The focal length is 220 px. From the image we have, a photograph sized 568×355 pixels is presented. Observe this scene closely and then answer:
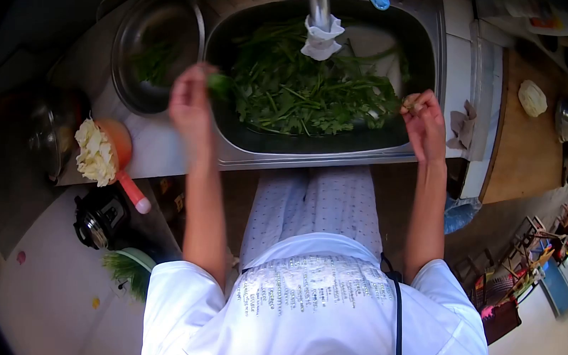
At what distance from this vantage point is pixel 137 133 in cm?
46.3

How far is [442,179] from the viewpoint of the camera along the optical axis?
0.978ft

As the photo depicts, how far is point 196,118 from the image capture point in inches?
10.49

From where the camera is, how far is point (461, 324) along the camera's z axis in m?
0.140

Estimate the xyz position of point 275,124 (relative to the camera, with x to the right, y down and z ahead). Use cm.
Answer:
(-2.1, -13.4, 53.9)

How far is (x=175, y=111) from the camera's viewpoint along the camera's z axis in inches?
10.43

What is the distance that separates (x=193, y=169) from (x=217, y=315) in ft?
0.638

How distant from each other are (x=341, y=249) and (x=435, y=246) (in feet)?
0.607

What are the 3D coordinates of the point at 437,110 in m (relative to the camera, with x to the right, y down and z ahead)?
(0.247, -0.109, 0.278)

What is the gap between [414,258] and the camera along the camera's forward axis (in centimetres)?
33.3

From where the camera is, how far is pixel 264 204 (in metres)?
0.576

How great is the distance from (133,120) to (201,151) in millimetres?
349

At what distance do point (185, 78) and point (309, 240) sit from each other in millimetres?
343

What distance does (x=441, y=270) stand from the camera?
0.257 meters

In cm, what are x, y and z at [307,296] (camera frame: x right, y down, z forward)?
(2.7, 14.6, 23.8)

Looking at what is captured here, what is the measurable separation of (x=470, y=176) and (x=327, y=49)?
54.3cm

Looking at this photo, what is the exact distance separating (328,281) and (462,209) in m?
0.631

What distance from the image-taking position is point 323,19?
0.460 feet
